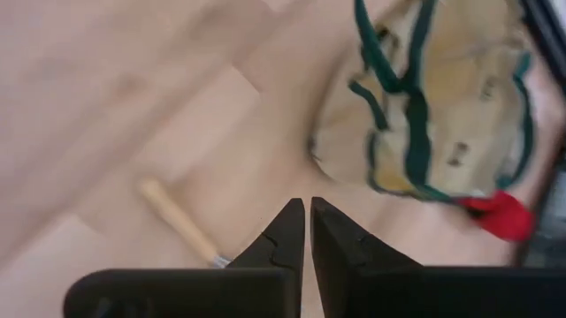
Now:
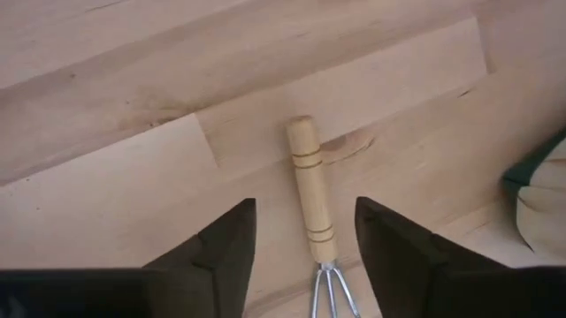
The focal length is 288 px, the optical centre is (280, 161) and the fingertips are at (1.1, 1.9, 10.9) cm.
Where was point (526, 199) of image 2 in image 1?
[318, 156]
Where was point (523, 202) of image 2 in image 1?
[317, 159]
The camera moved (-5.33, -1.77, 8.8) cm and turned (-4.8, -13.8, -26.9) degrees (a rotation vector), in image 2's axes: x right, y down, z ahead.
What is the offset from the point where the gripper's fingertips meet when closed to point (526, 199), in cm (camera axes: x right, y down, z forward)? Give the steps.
Same point in image 1: (318, 156)
Lens distortion: small
Without the rotation = (318, 156) rotated by (4.8, 13.8, 26.9) degrees = (394, 167)
Shift in x = 394 − 526 = -132 px
Pixels from centre = 394 − 280 = 114 px
Depth = (focal length × move right − pixels from centre × move ahead) / shift = (288 × (-5.33) − 114 × 8.8) / (-132) = (-1535.04 − 1003.2) / (-132) = -2538.24 / (-132) = 19.2 cm
Right of the camera ≈ 16.6 cm
Down from the camera ≈ 2.6 cm
Offset = (right, down, depth) − fingertips = (16.6, 2.6, 19.2) − (1.1, 1.9, 10.9) = (15.5, 0.7, 8.3) cm
Between the fingers? no
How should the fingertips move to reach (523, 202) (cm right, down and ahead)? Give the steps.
Same point in image 1: (317, 159)
Lens distortion: small
Without the rotation = (317, 159) rotated by (4.8, 13.8, 26.9) degrees = (391, 170)
Shift in x = 391 − 523 = -132 px
Pixels from centre = 391 − 280 = 111 px
Depth = (focal length × move right − pixels from centre × move ahead) / shift = (288 × (-5.33) − 111 × 8.8) / (-132) = (-1535.04 − 976.8) / (-132) = -2511.84 / (-132) = 19.0 cm
Right of the camera ≈ 16.2 cm
Down from the camera ≈ 2.8 cm
Offset = (right, down, depth) − fingertips = (16.2, 2.8, 19.0) − (1.1, 1.9, 10.9) = (15.1, 0.9, 8.1) cm
Between the fingers? no
